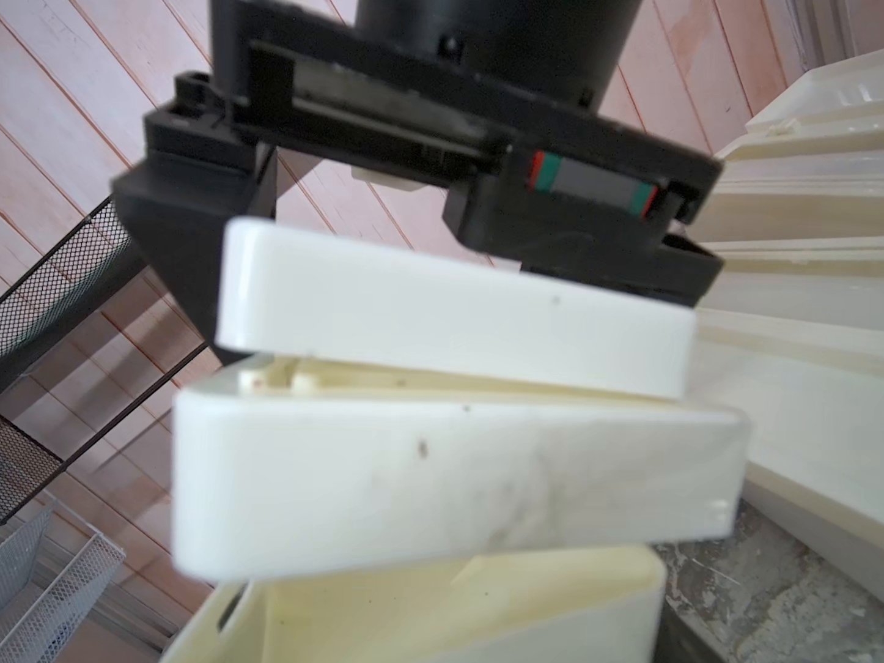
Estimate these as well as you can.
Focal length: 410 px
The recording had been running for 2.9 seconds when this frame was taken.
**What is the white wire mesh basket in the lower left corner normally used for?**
It is normally used for holding or storing small items.

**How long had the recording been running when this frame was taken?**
2.9 seconds

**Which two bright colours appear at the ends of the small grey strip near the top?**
Red and green

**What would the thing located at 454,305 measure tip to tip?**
6.7 cm

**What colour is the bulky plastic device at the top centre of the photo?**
Black

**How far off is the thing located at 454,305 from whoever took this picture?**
5.3 cm

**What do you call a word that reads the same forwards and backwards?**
A palindrome

